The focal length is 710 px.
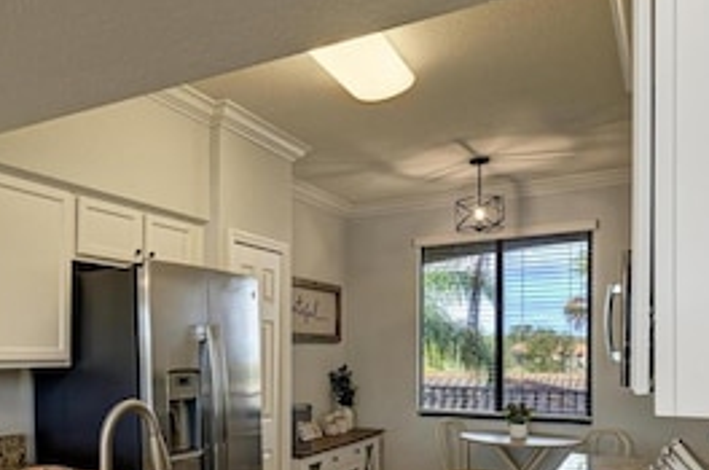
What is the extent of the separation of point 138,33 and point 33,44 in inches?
9.4

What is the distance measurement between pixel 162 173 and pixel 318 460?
2.26 metres

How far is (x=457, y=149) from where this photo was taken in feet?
16.1

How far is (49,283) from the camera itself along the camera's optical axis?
2.64 metres

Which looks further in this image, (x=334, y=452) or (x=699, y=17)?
(x=334, y=452)

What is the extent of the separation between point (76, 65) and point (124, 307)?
1.25m

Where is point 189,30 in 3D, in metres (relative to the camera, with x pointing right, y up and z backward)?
(-0.36, 0.42, -1.54)

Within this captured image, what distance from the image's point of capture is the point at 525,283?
5.94 metres

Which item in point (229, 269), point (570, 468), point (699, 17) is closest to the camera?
point (699, 17)

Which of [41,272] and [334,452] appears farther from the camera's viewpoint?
[334,452]

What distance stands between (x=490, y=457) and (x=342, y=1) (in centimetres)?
493

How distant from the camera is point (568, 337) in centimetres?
578

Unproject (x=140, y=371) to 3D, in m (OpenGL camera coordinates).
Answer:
(-0.83, -0.53, -2.60)

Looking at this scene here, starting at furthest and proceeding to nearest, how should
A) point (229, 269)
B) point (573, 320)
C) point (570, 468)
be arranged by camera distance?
1. point (573, 320)
2. point (229, 269)
3. point (570, 468)

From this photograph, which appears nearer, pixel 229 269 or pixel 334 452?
pixel 229 269

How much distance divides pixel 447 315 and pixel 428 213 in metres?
0.85

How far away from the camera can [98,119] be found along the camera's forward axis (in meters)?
2.99

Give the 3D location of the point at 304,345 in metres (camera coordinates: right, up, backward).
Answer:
(-0.41, -0.86, -5.48)

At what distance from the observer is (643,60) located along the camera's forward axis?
1014 millimetres

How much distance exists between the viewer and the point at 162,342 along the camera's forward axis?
8.88ft

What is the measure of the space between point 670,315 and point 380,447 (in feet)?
17.2

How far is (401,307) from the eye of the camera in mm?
6191

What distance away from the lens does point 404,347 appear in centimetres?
613
